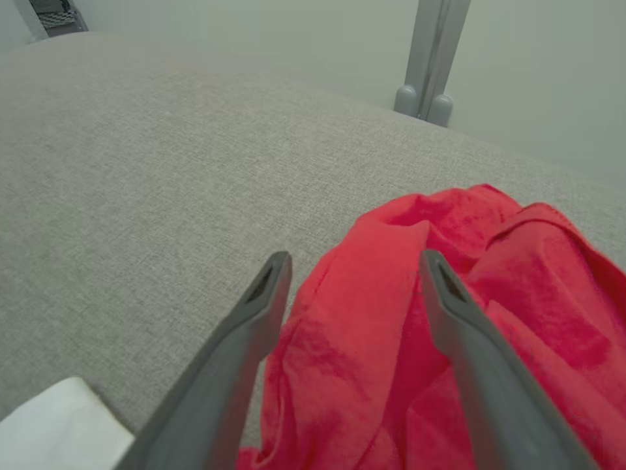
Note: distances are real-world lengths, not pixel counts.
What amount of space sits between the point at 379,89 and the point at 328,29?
0.465 ft

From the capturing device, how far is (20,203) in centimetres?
21.9

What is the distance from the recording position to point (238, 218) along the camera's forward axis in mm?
205

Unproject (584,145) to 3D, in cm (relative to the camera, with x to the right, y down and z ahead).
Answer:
(44.6, -14.8, 48.4)

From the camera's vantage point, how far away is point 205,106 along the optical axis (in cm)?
29.3

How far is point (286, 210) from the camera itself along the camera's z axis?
20.8 cm

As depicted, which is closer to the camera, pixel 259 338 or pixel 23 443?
pixel 259 338

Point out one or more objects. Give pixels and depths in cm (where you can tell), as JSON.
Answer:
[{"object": "white sleeve", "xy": [57, 423], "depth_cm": 13.7}, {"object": "garment", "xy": [545, 294]}]

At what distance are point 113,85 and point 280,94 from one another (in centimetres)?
16.0

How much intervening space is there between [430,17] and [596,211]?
1.407 ft

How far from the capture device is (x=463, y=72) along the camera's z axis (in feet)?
1.700

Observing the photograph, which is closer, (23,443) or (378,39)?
(23,443)

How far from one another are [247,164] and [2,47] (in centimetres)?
85.8

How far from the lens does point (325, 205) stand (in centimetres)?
21.1

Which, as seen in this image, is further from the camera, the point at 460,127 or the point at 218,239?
the point at 460,127

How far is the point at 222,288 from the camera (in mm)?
175

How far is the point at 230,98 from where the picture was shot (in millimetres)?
303

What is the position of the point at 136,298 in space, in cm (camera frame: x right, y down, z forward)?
(-9.0, 3.3, 17.4)
